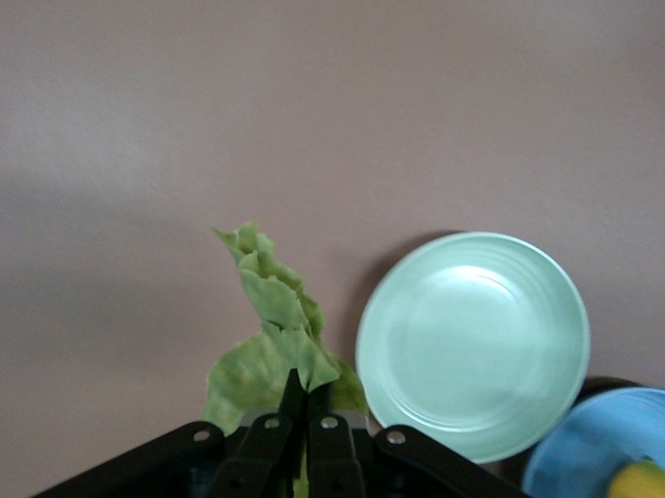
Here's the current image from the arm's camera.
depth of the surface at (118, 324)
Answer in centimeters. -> 33.3 cm
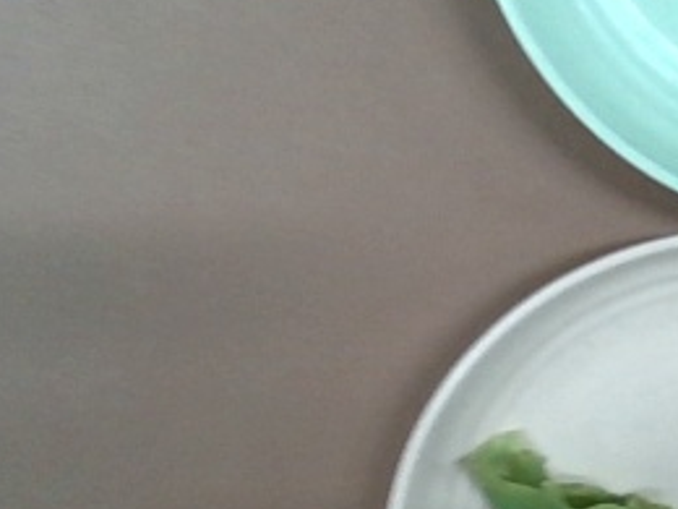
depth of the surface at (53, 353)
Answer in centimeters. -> 32.0 cm
